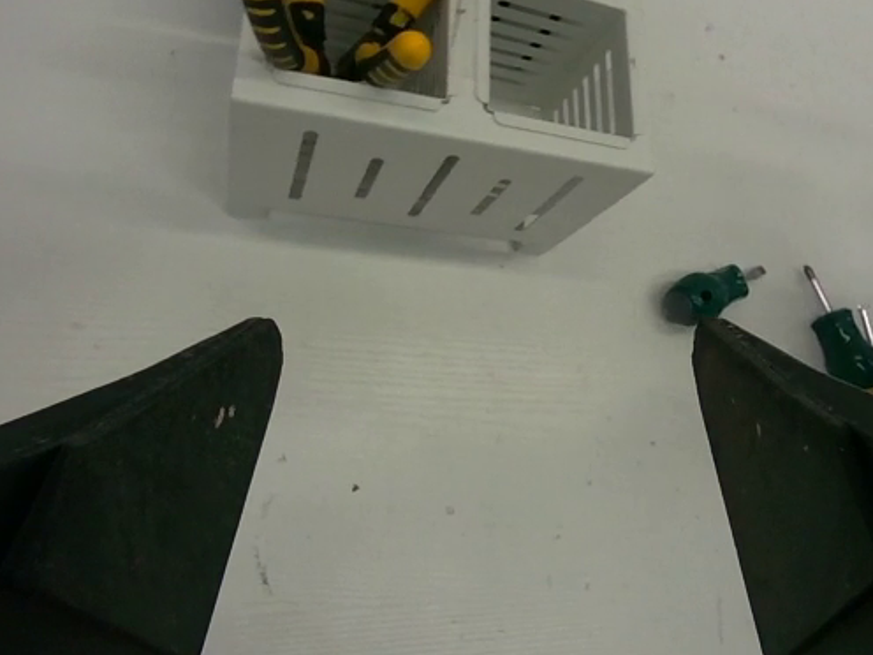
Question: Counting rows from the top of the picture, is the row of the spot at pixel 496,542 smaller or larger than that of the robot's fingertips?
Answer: The row number is larger for the spot at pixel 496,542.

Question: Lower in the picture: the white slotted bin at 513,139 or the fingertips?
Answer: In the picture, the fingertips appear lower than the white slotted bin at 513,139.

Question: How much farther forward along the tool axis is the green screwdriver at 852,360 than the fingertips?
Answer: 161 mm along the approach axis.

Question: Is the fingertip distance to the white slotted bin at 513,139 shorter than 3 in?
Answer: No

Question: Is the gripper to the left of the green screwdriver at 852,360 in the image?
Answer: Yes

